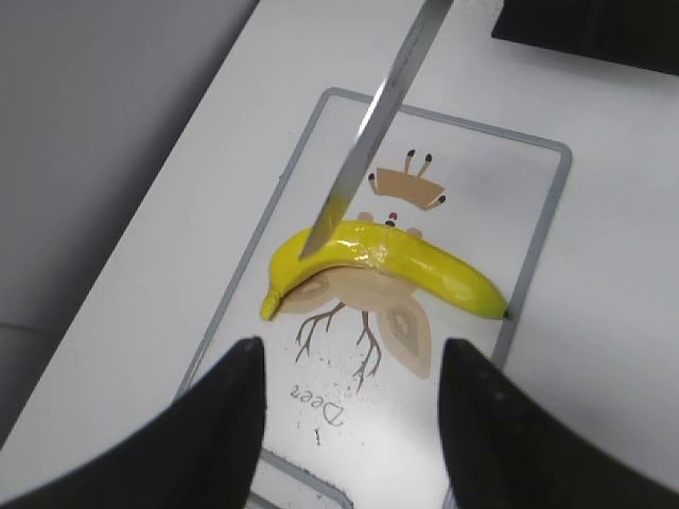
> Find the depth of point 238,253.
43.6 cm
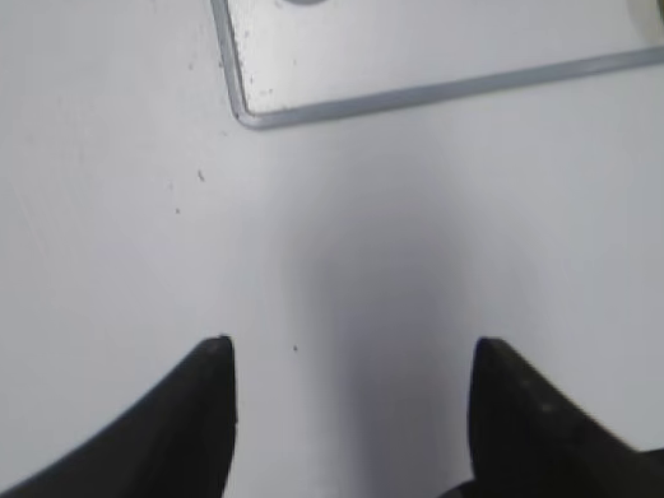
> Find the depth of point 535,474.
8.7 cm
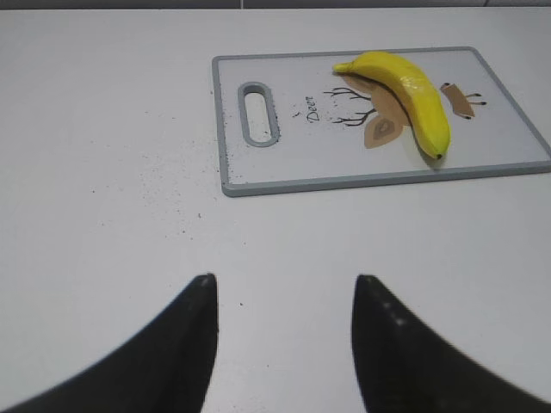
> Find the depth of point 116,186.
42.4 cm
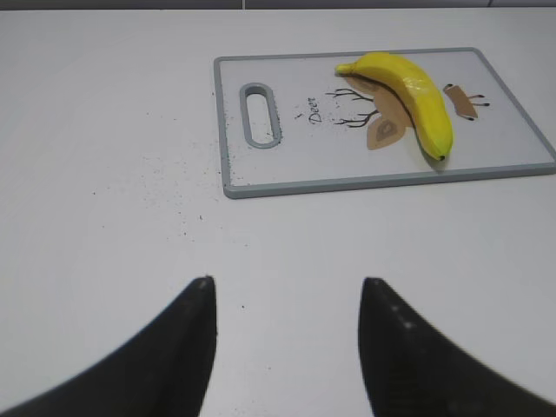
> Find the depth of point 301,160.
44.7 cm
